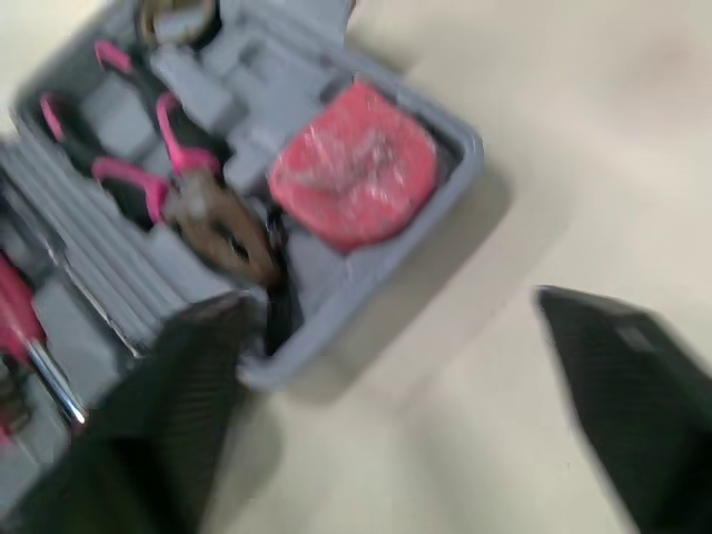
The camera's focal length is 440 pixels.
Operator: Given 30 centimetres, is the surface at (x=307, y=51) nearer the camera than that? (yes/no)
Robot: yes
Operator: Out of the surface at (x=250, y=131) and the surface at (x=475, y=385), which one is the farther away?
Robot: the surface at (x=250, y=131)
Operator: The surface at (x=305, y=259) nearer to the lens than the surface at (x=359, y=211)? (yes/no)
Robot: no
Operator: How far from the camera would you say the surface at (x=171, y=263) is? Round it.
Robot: 16 centimetres
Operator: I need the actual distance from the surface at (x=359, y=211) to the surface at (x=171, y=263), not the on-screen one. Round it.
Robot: 7 centimetres
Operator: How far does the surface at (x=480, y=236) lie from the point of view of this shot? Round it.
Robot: 16 centimetres
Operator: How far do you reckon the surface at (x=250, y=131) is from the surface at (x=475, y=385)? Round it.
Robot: 14 centimetres
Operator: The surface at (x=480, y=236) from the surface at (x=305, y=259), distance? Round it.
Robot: 6 centimetres
